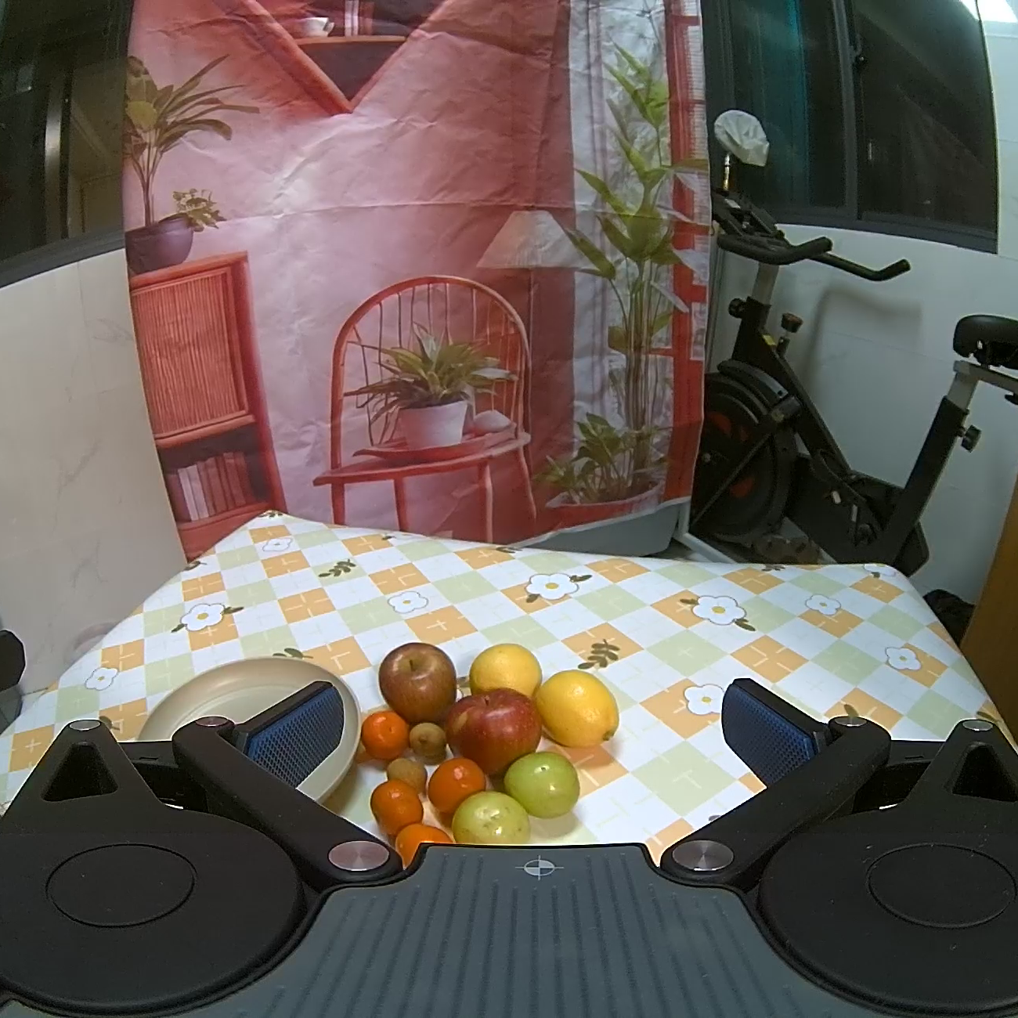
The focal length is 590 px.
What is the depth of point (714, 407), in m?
1.48
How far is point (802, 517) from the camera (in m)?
1.39
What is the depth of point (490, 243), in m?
1.01
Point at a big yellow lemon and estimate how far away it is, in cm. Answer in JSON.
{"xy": [579, 709], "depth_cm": 40.3}
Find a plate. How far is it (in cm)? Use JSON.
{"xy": [235, 691], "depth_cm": 45.8}
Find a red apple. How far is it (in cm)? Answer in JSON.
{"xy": [496, 726], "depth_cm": 37.4}
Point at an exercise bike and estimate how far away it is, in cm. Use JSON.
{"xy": [774, 464], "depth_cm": 137.9}
